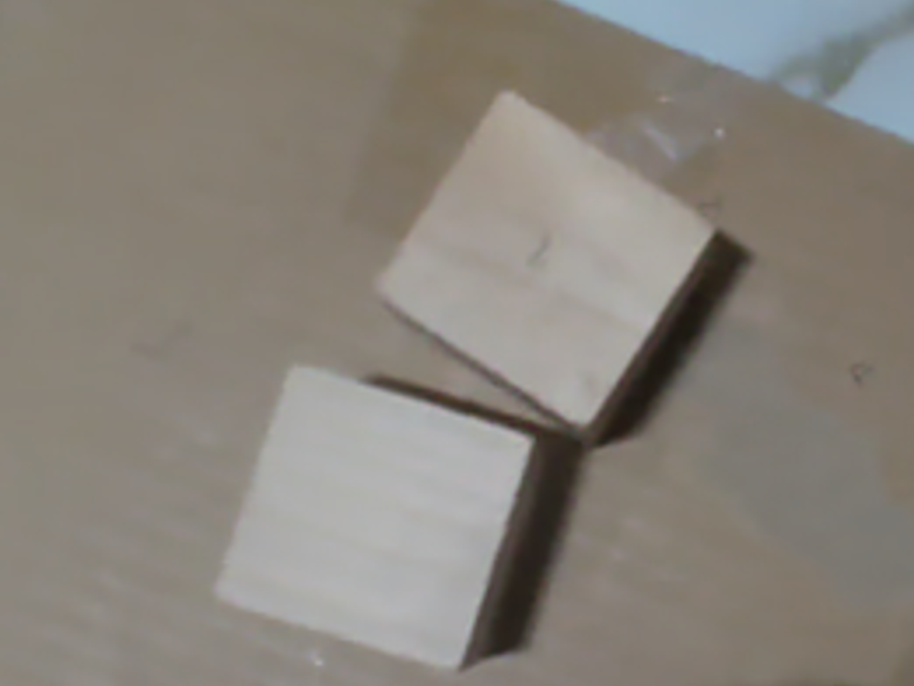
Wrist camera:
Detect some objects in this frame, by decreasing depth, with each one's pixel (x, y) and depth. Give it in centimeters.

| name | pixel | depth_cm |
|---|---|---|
| wooden block | [541, 257] | 30.5 |
| wooden block | [372, 516] | 30.5 |

